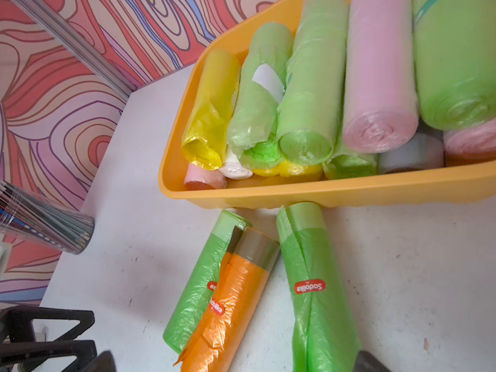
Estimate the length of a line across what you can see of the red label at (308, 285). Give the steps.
True size ≈ 2.4 cm
Edge pixels: (294, 288), (325, 283)
Size in pixels = √((325 − 294)² + (288 − 283)²) = 31 px
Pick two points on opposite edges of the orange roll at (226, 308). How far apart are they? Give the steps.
True size ≈ 4.2 cm
Edge pixels: (210, 301), (249, 320)
Size in pixels = √((249 − 210)² + (320 − 301)²) = 43 px
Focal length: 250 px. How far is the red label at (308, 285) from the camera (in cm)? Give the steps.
Depth = focal length × true size ÷ size in pixels = 250 × 2.4 ÷ 31 = 19.4 cm
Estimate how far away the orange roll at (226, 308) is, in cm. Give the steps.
Depth = focal length × true size ÷ size in pixels = 250 × 4.2 ÷ 43 = 24.4 cm
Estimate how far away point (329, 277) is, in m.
0.20
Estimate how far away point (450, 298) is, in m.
0.18
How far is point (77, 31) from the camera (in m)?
0.63
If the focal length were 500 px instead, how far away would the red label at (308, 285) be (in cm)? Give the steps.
Depth = focal length × true size ÷ size in pixels = 500 × 2.4 ÷ 31 = 38.7 cm
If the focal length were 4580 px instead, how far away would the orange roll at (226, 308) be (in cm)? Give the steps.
Depth = focal length × true size ÷ size in pixels = 4580 × 4.2 ÷ 43 = 447.3 cm
